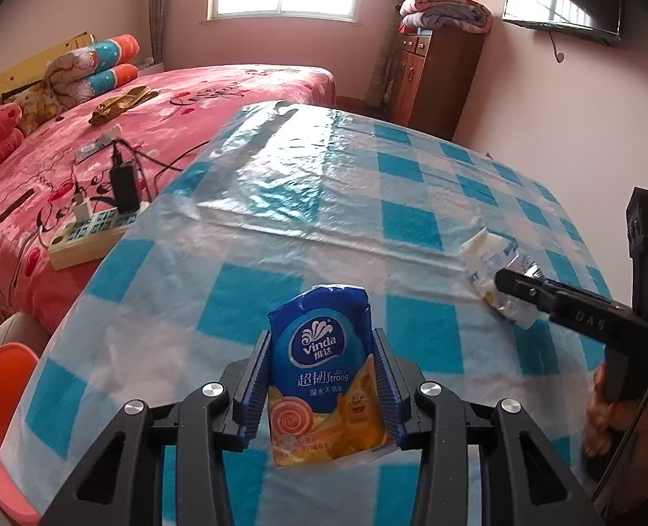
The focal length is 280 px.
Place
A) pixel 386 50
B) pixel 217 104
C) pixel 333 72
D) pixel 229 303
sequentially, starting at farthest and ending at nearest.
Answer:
1. pixel 333 72
2. pixel 386 50
3. pixel 217 104
4. pixel 229 303

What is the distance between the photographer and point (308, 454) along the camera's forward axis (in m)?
0.085

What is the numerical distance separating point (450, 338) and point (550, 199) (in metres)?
0.438

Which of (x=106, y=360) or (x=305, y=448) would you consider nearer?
(x=305, y=448)

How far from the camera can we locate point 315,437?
0.088 meters

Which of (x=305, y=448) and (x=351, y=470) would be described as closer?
(x=305, y=448)

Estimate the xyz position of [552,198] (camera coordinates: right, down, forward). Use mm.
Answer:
(446, -129, 391)

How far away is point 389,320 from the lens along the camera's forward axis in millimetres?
172

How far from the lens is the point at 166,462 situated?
0.305 ft

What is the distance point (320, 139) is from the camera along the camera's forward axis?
333mm

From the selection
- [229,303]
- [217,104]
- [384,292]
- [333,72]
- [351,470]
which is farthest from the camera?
[333,72]

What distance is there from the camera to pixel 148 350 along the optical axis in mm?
130

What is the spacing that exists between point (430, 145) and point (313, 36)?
2394 millimetres

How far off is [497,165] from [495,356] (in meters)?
0.401

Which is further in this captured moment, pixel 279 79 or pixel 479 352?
pixel 279 79

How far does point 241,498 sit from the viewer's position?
0.090m

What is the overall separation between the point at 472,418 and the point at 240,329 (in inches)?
5.05

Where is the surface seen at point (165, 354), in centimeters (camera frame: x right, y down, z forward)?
(-9.1, 5.2, 13.2)

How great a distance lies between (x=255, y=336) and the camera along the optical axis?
0.496 ft

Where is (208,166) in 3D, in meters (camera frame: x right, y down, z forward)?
(-0.114, -0.096, 0.245)

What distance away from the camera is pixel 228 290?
0.550 feet

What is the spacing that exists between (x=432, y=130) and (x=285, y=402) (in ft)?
5.733

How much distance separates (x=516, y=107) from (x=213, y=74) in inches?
57.42
